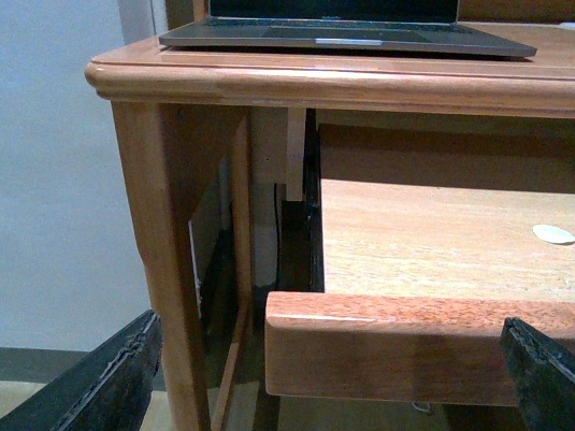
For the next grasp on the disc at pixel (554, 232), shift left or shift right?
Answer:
Right
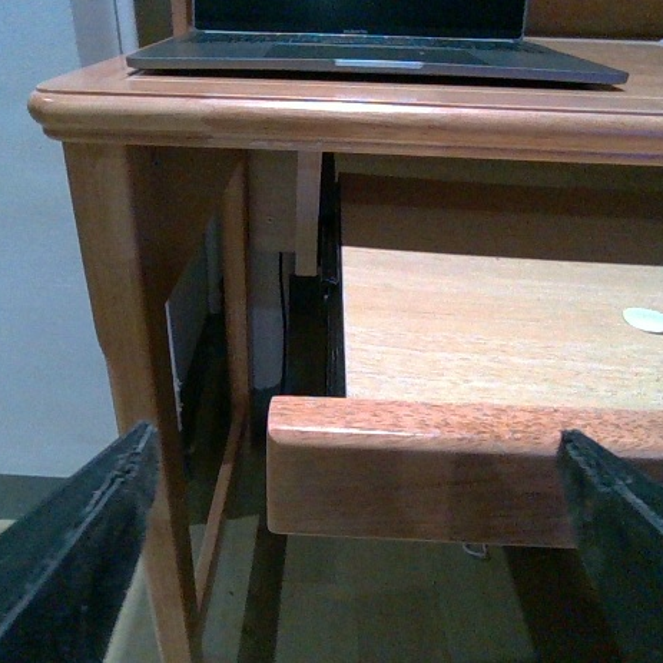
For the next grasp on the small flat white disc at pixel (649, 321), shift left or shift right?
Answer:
Right
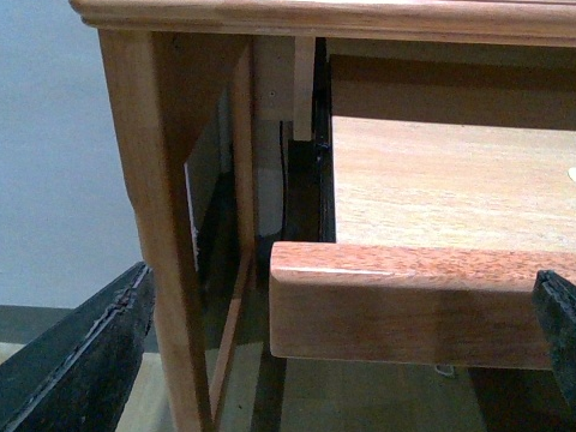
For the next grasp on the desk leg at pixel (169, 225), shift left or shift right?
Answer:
Left
